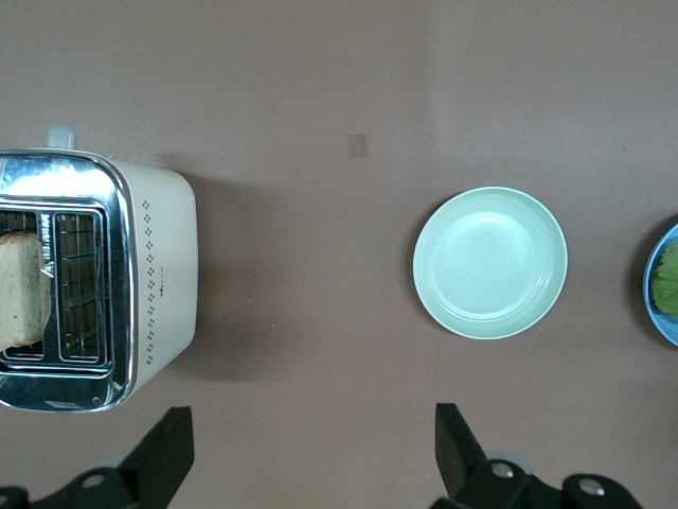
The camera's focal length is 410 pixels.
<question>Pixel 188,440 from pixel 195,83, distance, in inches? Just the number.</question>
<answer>19.6</answer>
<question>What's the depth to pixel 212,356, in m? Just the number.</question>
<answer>0.571</answer>
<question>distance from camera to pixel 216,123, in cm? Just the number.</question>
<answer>53.2</answer>
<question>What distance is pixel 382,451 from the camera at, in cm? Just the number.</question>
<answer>58.4</answer>
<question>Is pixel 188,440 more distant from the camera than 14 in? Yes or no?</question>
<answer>No.</answer>
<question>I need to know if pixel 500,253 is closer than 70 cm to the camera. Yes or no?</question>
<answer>Yes.</answer>
